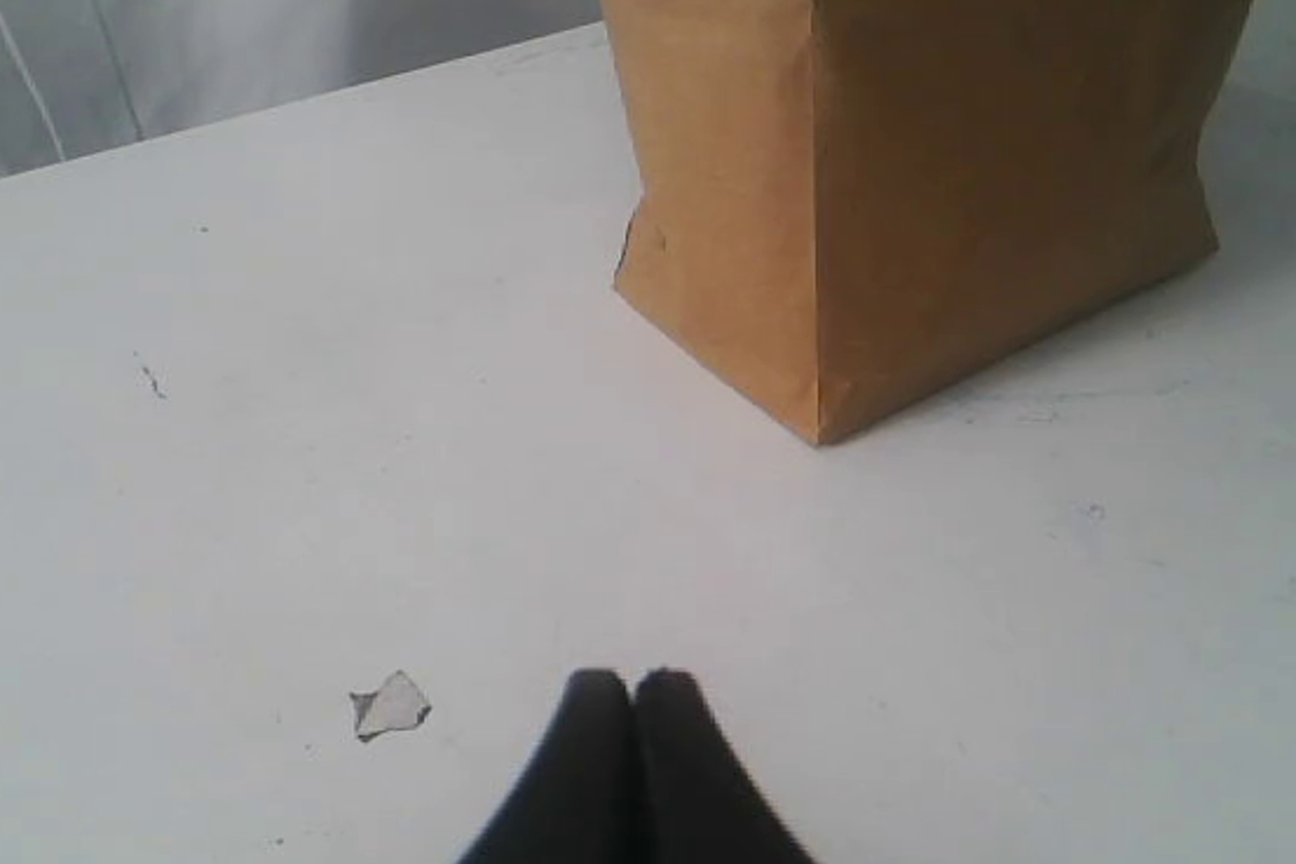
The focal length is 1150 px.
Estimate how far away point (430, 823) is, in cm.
28.9
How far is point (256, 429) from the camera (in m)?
0.44
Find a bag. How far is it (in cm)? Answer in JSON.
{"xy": [926, 148], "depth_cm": 35.2}
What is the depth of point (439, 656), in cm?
33.4
